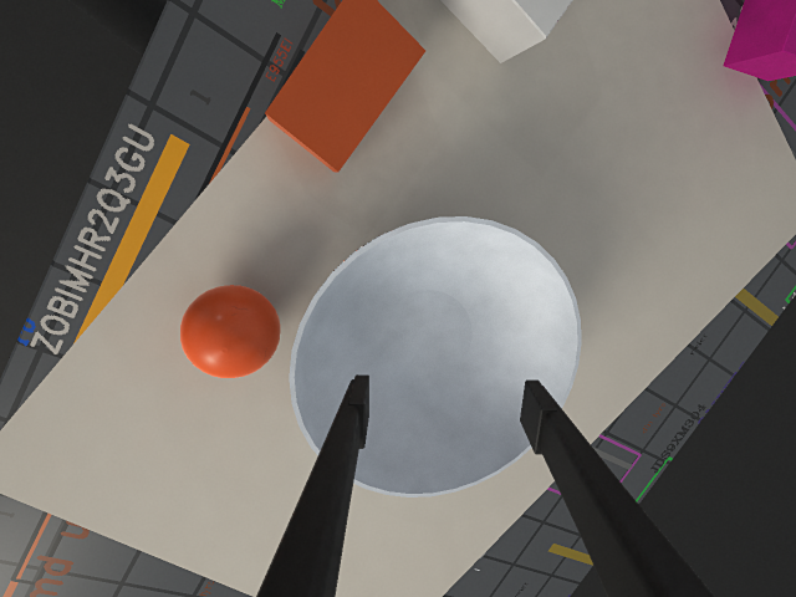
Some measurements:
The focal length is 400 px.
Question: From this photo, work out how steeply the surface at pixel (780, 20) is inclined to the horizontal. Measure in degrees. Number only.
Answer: 90

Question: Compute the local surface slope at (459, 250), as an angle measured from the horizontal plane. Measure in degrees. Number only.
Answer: 40

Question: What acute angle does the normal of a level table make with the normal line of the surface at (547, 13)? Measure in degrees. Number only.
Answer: 0

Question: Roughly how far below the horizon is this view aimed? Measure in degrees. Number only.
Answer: 68

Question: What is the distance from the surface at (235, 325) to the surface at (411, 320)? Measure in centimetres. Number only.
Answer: 12.6

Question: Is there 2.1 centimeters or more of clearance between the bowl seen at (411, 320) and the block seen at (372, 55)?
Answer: yep

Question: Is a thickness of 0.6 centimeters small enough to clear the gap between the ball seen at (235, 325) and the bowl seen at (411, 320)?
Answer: yep

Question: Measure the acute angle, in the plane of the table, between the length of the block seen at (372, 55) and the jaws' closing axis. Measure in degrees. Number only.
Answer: 53

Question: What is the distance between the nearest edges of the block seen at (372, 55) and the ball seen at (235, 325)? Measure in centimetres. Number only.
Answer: 8.7

